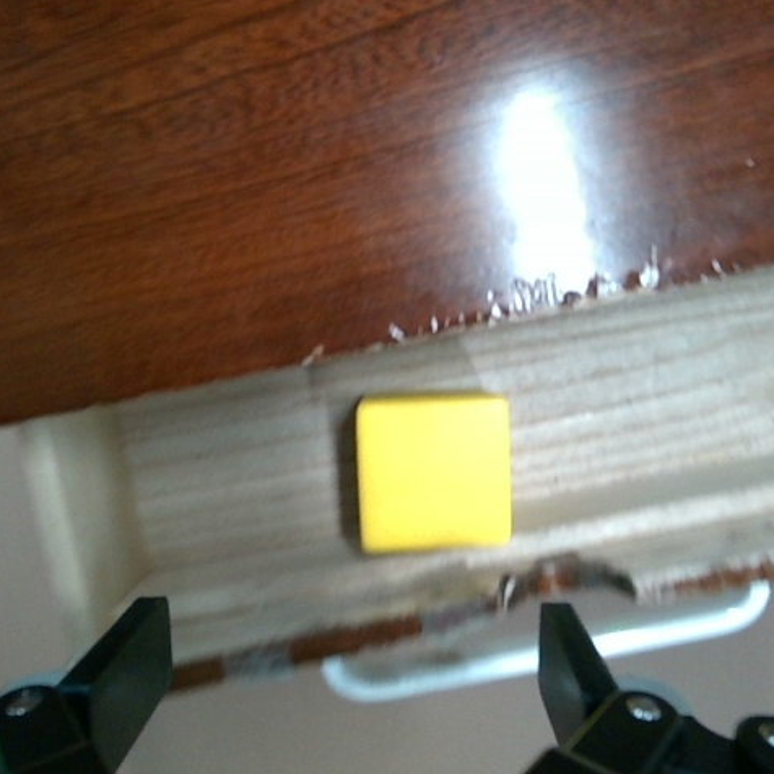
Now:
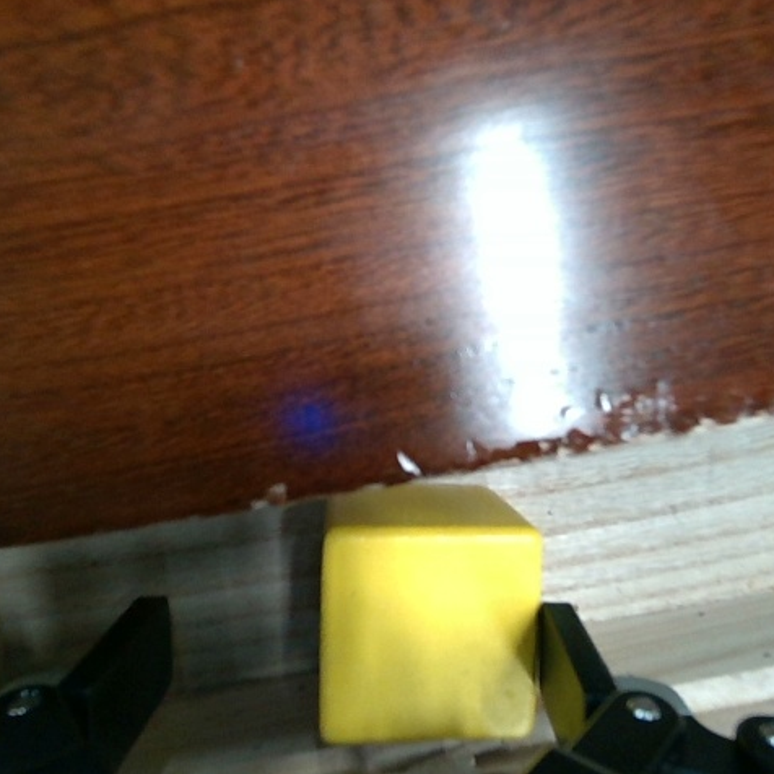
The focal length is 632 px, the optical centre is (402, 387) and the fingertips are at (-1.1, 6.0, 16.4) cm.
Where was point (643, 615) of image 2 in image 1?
[609, 486]
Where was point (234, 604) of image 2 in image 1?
[298, 483]
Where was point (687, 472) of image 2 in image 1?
[637, 372]
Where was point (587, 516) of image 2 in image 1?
[561, 408]
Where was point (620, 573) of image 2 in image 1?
[589, 453]
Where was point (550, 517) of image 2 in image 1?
[530, 411]
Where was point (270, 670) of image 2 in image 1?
[327, 532]
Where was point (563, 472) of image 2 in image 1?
[538, 376]
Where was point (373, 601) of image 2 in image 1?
[393, 450]
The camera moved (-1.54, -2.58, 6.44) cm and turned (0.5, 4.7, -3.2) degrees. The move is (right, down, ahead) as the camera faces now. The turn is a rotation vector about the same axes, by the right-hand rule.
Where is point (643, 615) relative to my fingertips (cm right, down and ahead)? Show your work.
In image 1: (609, 486)
Lens distortion: small
Without the rotation = (609, 486) rotated by (-0.5, -4.7, 3.2) degrees = (547, 499)
Disparity in y = 499 - 615 = -116 px
Pixels from centre = 499 - 387 = 112 px
Depth = (focal length * move down - pixels from centre * move ahead) / disparity = (632 * (-2.58) - 112 * 6.44) / (-116) = (-1630.56 - 721.28) / (-116) = -2351.84 / (-116) = 20.3 cm
Right of the camera = (x - centre x) * depth / focal length = (643 - 402) * 20.3 / 632 = 7.7 cm
Down from the camera = (y - centre y) * depth / focal length = (615 - 387) * 20.3 / 632 = 7.3 cm
From the fingertips = (right, down, depth) - fingertips = (7.7, 7.3, 20.3) - (-1.1, 6.0, 16.4) = (8.8, 1.3, 3.9) cm
Between the fingers? no
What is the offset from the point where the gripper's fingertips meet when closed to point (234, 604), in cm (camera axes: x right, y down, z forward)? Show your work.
In image 1: (298, 483)
Lens distortion: small
Without the rotation = (298, 483) rotated by (-0.5, -4.7, 3.2) degrees = (238, 483)
Disparity in y = 483 - 604 = -121 px
Pixels from centre = 483 - 387 = 96 px
Depth = (focal length * move down - pixels from centre * move ahead) / disparity = (632 * (-2.58) - 96 * 6.44) / (-121) = (-1630.56 - 618.24) / (-121) = -2248.8 / (-121) = 18.6 cm
Right of the camera = (x - centre x) * depth / focal length = (234 - 402) * 18.6 / 632 = -4.9 cm
Down from the camera = (y - centre y) * depth / focal length = (604 - 387) * 18.6 / 632 = 6.4 cm
From the fingertips = (right, down, depth) - fingertips = (-4.9, 6.4, 18.6) - (-1.1, 6.0, 16.4) = (-3.8, 0.4, 2.2) cm
Between the fingers? no
